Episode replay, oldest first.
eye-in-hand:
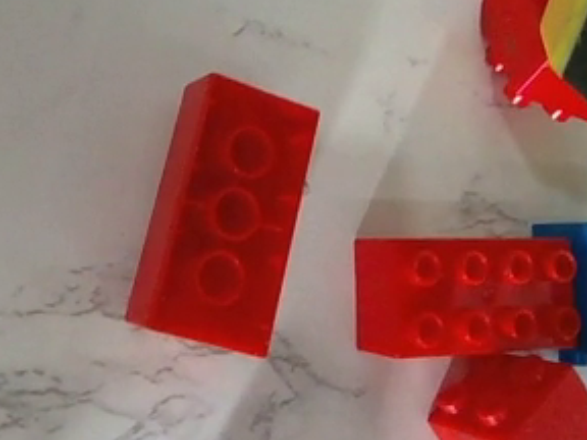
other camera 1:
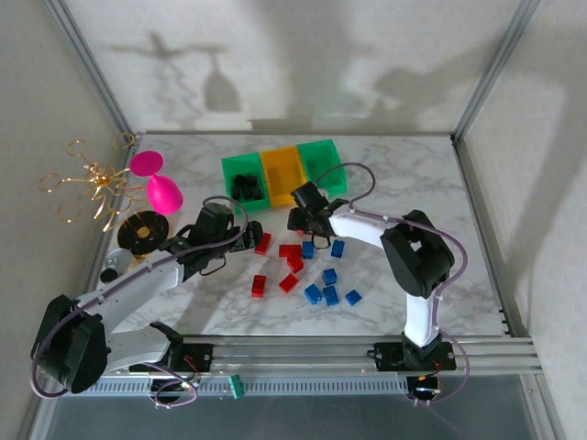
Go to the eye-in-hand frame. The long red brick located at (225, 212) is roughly 4cm across.
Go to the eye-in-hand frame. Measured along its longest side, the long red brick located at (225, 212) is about 6cm.
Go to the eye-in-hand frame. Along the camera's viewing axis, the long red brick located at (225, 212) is 20cm out.
